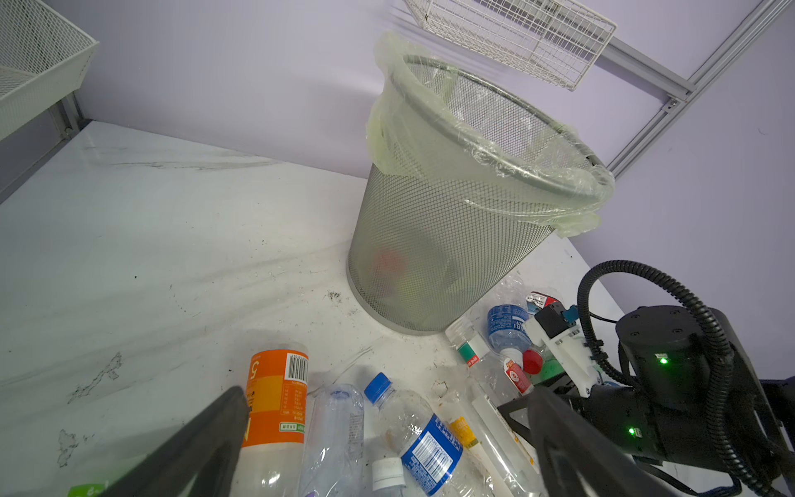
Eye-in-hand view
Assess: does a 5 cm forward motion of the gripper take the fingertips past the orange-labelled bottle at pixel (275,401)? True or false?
False

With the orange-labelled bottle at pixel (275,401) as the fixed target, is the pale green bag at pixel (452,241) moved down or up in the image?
down

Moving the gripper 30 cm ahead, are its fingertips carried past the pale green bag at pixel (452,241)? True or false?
True

